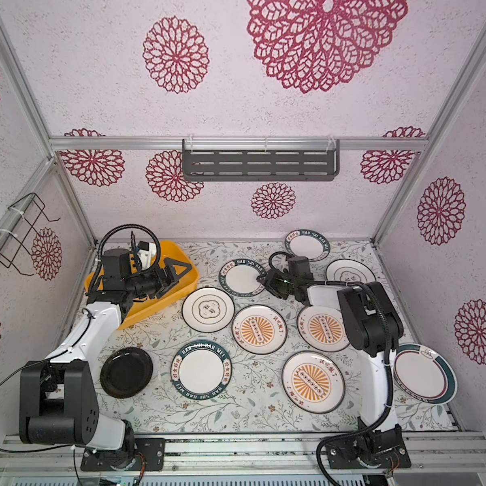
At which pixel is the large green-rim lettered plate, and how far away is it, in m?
(200, 369), 0.893 m
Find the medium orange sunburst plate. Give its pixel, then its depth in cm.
(260, 329), 97.7 cm
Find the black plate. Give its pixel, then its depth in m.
(127, 370), 0.883 m
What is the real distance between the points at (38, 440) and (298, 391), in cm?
64.4
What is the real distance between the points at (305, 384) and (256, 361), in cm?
15.6
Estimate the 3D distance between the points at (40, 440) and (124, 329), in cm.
55.3
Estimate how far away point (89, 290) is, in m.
0.681
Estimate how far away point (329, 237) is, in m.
1.288
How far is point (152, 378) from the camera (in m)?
0.881
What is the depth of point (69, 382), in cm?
43.6
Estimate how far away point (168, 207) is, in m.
1.168
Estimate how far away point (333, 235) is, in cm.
129.3
